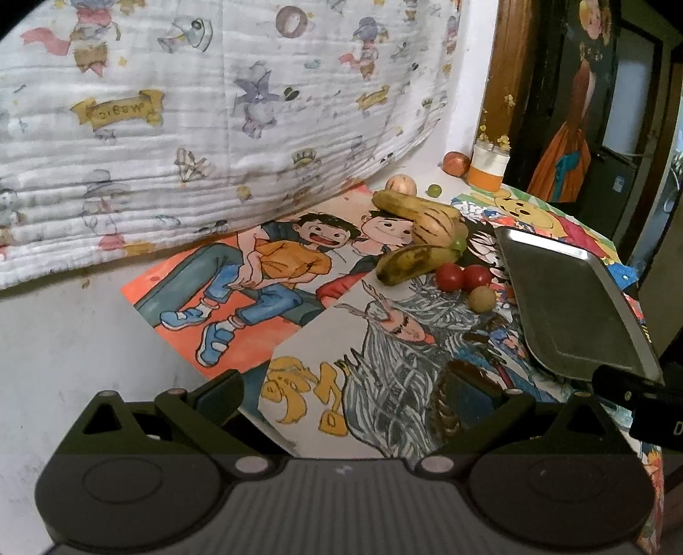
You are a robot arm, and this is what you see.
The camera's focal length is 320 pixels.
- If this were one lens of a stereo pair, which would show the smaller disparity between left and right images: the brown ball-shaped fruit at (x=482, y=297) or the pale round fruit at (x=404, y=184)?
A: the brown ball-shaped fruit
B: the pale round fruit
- B
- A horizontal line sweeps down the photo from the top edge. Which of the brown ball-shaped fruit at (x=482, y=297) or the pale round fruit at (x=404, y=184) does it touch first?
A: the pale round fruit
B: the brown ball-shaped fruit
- A
